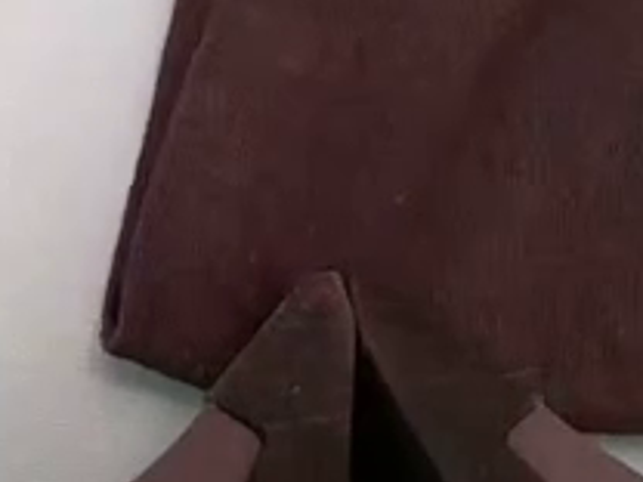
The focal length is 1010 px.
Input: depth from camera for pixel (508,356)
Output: Looks like 5.1 in.
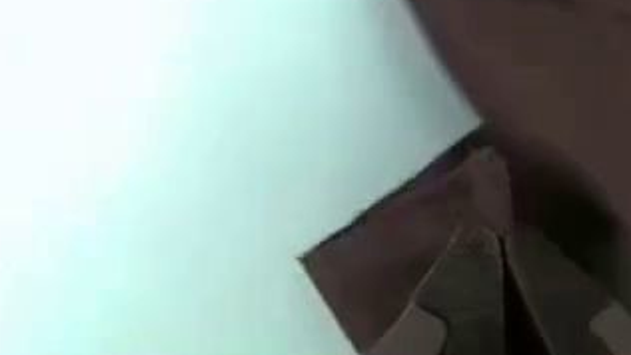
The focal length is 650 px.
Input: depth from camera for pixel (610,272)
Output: Looks like 5.9 in.
